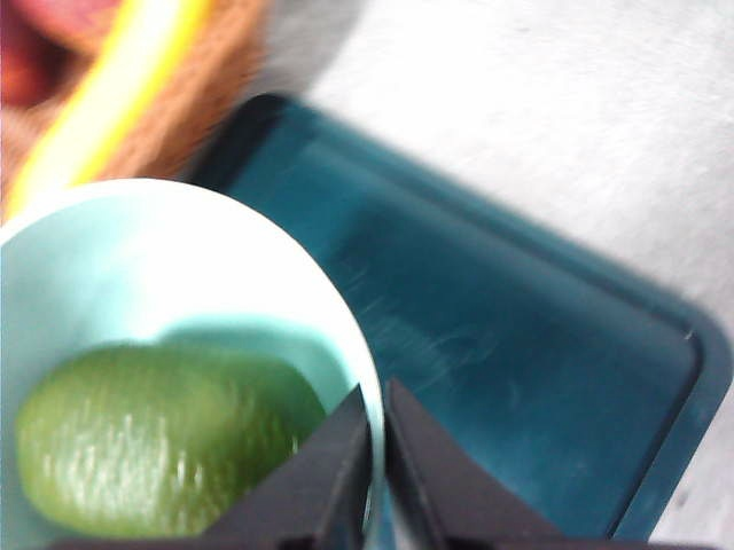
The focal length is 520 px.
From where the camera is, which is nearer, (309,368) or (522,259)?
(309,368)

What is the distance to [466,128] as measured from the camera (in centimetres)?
26.3

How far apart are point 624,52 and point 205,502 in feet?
0.88

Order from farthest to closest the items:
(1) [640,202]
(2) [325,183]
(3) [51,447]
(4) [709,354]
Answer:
(2) [325,183] > (1) [640,202] > (4) [709,354] > (3) [51,447]

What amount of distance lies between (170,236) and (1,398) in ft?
0.21

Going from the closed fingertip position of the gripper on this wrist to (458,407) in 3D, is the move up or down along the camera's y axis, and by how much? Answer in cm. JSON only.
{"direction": "down", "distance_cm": 3.1}

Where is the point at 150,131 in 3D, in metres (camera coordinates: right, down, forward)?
(-0.093, -0.059, 0.214)

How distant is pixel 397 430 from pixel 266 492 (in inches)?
1.14

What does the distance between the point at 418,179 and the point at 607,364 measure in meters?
0.12

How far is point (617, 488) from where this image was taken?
0.707 feet

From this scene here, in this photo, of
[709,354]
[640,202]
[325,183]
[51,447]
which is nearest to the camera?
[51,447]

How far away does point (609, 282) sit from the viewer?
9.13 inches

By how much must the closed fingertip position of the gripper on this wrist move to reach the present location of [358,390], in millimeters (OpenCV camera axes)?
(-5, -4, -9)

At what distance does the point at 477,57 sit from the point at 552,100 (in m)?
0.04

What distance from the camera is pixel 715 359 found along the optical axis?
0.22m

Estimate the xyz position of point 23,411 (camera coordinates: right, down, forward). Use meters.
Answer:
(-0.090, 0.035, 0.132)

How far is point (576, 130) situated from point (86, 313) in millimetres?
224

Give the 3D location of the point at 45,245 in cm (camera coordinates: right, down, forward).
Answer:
(-8.0, -0.7, 12.5)

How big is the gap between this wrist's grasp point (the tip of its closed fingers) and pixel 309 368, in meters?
0.03

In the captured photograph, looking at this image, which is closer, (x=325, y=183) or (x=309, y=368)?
(x=309, y=368)

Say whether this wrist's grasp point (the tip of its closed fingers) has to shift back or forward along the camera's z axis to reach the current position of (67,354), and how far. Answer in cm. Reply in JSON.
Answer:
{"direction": "forward", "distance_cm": 2.4}

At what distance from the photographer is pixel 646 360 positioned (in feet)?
0.73

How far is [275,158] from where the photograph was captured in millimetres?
276

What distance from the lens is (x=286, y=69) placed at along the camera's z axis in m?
0.29

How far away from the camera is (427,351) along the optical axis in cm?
24.1

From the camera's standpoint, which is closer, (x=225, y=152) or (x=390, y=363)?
(x=390, y=363)

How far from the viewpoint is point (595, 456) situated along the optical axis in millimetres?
219
